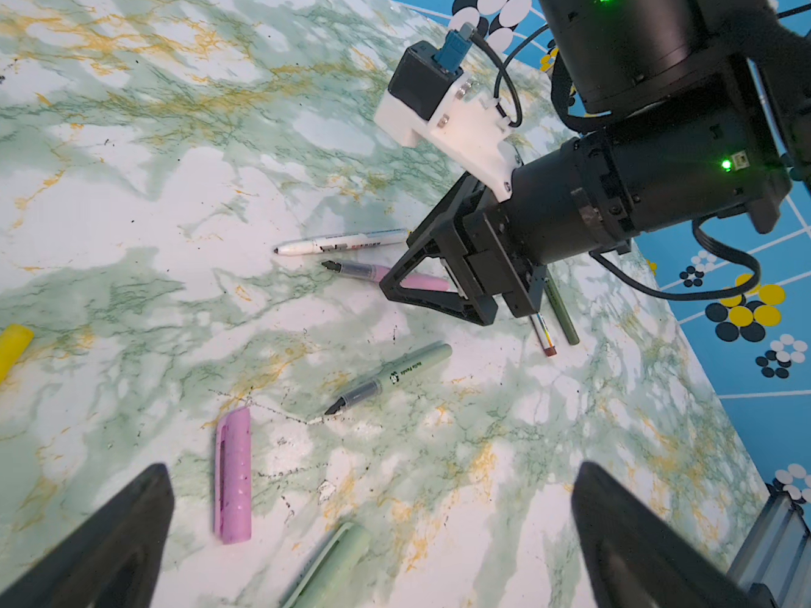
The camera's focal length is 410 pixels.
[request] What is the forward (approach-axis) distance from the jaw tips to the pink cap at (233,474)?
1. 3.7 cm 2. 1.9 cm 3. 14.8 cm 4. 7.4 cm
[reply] 4
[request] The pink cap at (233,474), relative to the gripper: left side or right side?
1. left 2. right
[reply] 1
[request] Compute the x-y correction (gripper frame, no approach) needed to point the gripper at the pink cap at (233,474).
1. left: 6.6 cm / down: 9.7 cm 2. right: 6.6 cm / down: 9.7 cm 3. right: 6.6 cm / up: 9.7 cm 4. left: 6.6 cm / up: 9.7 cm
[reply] 1
